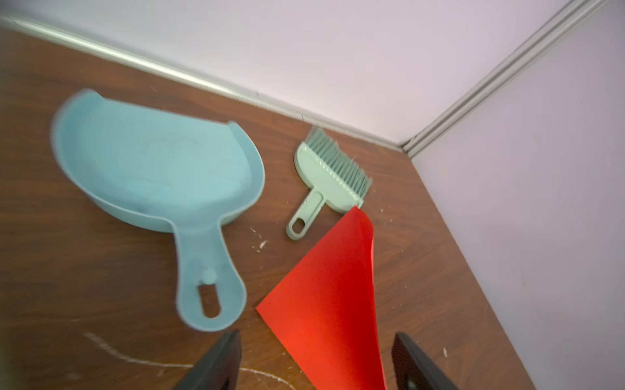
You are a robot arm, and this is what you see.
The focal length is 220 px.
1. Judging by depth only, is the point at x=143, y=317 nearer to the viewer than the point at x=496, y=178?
Yes.
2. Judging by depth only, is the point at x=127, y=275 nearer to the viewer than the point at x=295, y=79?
Yes.
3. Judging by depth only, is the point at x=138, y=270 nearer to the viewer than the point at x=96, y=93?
Yes.
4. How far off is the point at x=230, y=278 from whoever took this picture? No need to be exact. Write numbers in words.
One hundred forty-four millimetres.
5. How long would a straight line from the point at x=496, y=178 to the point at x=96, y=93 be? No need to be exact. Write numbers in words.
Six hundred twelve millimetres.
